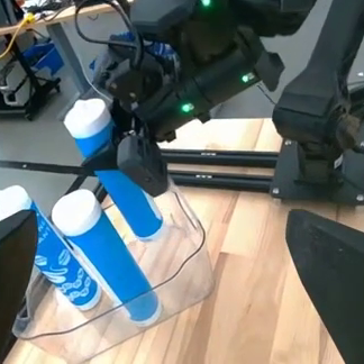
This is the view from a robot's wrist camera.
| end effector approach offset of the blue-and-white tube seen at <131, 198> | 31 cm. |
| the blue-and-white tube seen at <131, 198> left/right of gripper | Left. |
